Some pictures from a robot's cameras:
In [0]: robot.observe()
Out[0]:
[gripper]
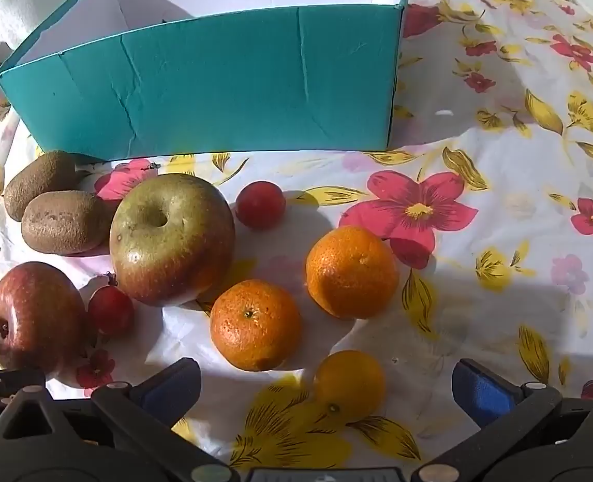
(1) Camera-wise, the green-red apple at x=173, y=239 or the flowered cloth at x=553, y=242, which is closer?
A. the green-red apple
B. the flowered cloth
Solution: A
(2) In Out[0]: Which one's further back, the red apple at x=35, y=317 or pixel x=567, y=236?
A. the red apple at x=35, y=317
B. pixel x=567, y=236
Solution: B
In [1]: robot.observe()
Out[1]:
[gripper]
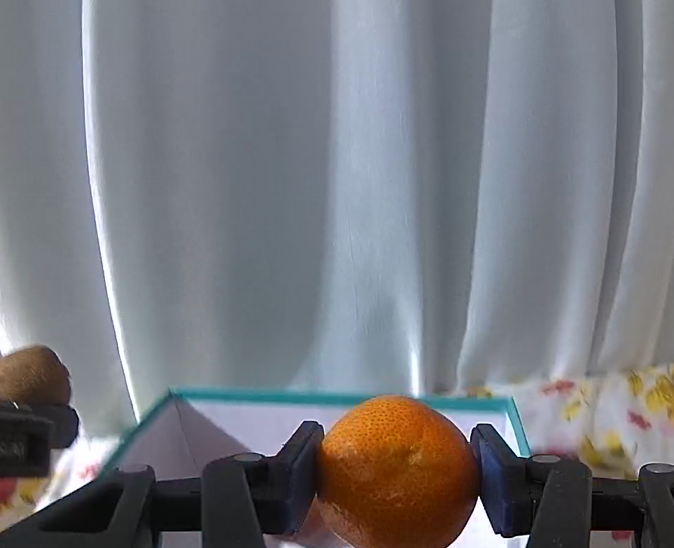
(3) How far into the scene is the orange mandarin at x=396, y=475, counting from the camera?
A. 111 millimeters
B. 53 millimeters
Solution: A
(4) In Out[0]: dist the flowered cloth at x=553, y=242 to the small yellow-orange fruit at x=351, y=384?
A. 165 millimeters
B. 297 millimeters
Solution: A
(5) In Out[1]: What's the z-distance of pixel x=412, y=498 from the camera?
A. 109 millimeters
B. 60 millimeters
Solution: A
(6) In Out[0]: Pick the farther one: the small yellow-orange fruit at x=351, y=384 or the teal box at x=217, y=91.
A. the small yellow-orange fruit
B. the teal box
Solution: B
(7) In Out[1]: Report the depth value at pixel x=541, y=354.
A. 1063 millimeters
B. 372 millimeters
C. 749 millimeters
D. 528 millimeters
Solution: D
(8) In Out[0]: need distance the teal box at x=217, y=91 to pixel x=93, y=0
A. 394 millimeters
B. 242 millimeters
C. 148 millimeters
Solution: B
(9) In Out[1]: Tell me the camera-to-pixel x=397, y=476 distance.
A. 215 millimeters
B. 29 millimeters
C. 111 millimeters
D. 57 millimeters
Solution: C
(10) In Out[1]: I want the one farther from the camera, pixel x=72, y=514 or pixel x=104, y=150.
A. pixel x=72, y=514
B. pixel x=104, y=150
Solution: B
